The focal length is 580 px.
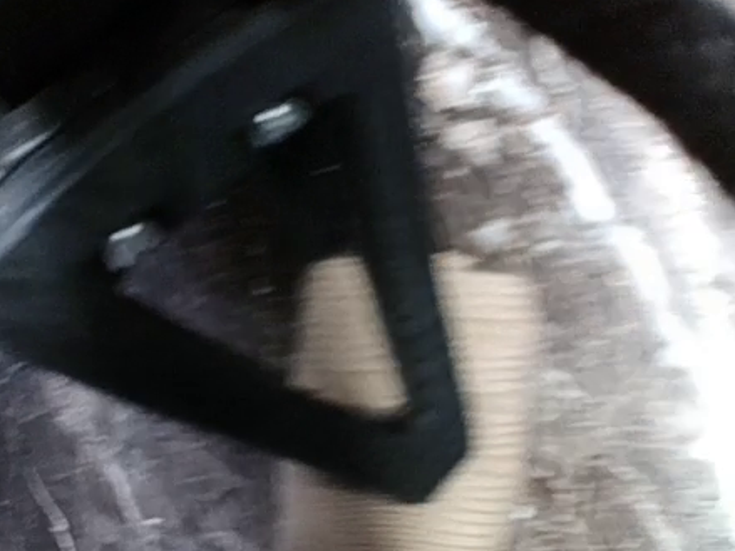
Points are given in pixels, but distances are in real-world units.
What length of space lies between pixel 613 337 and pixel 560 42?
6.3 centimetres

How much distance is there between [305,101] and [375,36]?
0.040 ft

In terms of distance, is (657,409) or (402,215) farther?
(657,409)

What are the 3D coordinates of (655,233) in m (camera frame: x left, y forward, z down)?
(-0.059, 0.107, -0.009)

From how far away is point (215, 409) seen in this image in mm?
67

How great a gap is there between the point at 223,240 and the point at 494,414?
0.236ft

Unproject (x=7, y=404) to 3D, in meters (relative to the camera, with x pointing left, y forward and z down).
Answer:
(0.109, 0.148, 0.039)

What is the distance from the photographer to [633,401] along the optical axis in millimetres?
108

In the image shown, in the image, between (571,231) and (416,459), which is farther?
(571,231)

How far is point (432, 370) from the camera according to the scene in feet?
0.279

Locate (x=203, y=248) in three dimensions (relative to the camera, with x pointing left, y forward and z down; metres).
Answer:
(0.039, 0.132, -0.006)

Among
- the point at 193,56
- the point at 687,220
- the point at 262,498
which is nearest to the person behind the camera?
the point at 193,56

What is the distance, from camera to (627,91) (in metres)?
0.109

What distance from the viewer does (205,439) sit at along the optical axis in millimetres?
130

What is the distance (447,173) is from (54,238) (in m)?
0.085

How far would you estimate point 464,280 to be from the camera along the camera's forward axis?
0.358 feet

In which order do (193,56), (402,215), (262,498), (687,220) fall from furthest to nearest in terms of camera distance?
1. (262,498)
2. (687,220)
3. (402,215)
4. (193,56)

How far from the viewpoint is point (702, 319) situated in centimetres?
10.4

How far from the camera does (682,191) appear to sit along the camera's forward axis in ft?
0.348

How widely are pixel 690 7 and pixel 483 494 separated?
0.111 metres

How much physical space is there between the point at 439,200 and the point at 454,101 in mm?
22

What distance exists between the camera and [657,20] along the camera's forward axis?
0.352ft
